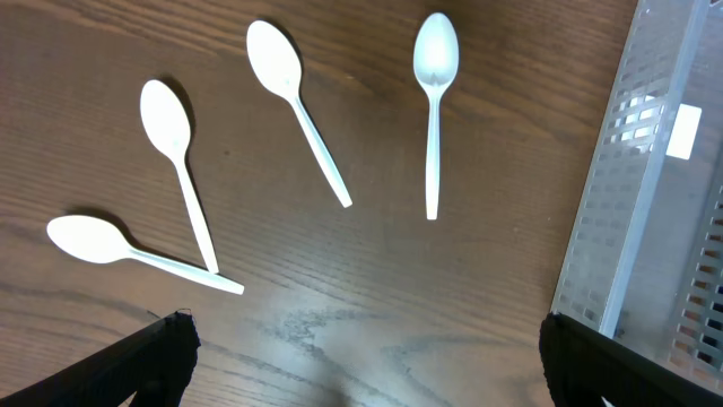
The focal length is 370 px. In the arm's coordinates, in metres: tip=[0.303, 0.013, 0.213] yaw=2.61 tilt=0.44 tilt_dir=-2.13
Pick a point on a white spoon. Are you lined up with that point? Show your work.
White spoon: at (164, 118)
Spot straight below the gripper: (360, 239)
Error right in the picture ≈ -0.166 m
Error up in the picture ≈ 0.102 m
Picture right, in the arm's axes = (cos(yaw), sin(yaw)) = (cos(2.61), sin(2.61)) = (-0.862, 0.507)
Picture up, in the arm's axes = (-sin(yaw), cos(yaw)) = (-0.507, -0.862)
Move = error right × picture right + error up × picture up = -0.166 × (-0.862, 0.507) + 0.102 × (-0.507, -0.862) = (0.091, -0.172) m
New position = tip + move = (0.303, 0.013) + (0.091, -0.172) = (0.394, -0.159) m
Distance to move = √(0.091² + (-0.172)²) = 0.195 m
Lined up (within 0.02 m)? 0.195 ≥ 0.02, so no
